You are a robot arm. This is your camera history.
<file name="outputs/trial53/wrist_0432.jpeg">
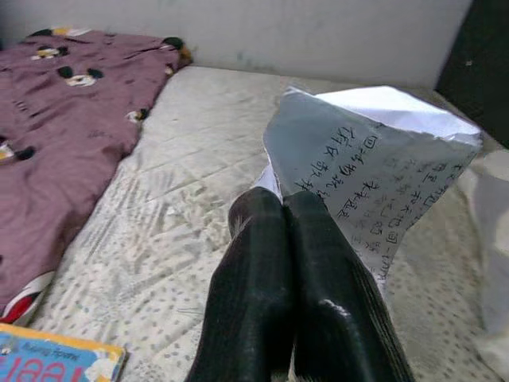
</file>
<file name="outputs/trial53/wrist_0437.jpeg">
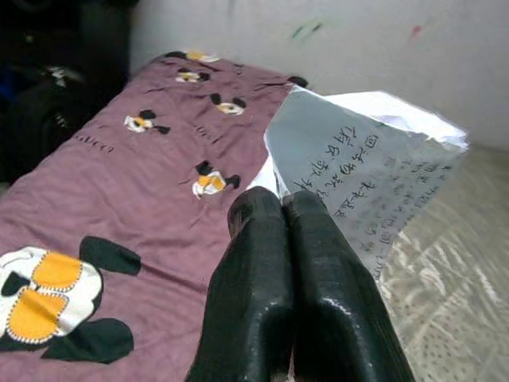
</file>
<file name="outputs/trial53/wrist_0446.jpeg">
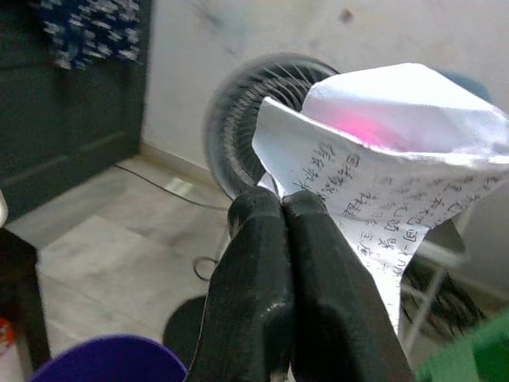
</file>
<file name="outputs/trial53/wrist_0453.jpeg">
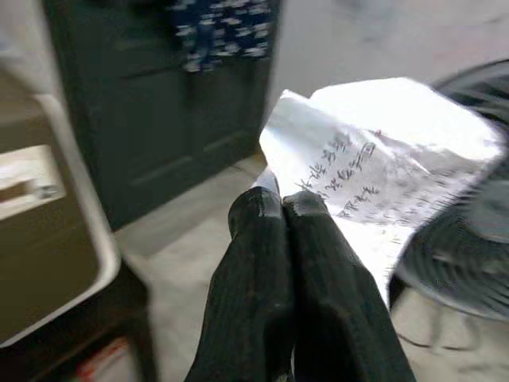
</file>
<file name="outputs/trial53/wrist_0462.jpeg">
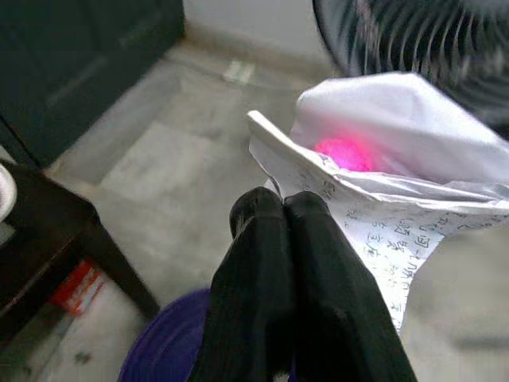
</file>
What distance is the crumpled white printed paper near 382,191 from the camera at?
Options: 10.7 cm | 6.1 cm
10.7 cm
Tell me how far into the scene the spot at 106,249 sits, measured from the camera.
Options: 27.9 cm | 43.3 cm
43.3 cm
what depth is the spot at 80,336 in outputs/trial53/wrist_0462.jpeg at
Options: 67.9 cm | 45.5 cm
67.9 cm
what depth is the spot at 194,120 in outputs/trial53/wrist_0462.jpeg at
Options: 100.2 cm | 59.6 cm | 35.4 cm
100.2 cm
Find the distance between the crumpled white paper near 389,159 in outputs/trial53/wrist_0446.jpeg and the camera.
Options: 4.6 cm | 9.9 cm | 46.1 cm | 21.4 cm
9.9 cm
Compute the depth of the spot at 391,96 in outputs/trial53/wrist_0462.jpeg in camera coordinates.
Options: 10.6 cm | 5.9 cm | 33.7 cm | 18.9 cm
10.6 cm
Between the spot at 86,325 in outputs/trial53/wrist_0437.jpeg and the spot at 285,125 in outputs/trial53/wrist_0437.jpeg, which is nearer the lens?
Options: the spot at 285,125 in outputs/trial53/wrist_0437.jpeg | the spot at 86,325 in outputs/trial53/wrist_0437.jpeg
the spot at 285,125 in outputs/trial53/wrist_0437.jpeg
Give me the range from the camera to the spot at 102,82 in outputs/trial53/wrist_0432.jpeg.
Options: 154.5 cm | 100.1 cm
100.1 cm
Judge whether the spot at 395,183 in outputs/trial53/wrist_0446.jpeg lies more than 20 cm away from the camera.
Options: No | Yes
No
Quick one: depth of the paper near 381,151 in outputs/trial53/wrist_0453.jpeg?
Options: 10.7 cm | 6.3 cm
10.7 cm
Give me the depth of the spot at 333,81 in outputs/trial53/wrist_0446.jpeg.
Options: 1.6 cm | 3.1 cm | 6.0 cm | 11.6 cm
11.6 cm
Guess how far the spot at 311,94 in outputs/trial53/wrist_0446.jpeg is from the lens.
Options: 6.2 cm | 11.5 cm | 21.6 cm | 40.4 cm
11.5 cm
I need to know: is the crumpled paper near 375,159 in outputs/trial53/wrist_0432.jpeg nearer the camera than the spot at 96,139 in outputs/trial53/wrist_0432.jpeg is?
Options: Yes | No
Yes
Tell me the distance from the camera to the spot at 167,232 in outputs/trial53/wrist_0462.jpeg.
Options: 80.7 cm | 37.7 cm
80.7 cm
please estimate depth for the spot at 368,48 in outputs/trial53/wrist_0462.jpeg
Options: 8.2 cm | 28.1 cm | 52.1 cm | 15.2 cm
28.1 cm
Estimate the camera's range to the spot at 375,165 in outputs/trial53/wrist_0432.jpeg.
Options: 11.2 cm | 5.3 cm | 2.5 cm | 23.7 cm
11.2 cm
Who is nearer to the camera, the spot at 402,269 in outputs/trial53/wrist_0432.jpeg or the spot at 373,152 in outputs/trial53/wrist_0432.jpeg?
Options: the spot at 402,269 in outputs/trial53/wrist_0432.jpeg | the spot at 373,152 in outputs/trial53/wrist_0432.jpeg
the spot at 373,152 in outputs/trial53/wrist_0432.jpeg
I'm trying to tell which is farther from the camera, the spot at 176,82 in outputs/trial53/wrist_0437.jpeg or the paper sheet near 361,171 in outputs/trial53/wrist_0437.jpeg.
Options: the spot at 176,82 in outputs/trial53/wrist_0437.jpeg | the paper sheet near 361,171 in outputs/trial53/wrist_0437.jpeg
the spot at 176,82 in outputs/trial53/wrist_0437.jpeg
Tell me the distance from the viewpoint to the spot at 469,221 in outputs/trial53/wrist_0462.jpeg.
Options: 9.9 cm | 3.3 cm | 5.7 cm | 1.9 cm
9.9 cm
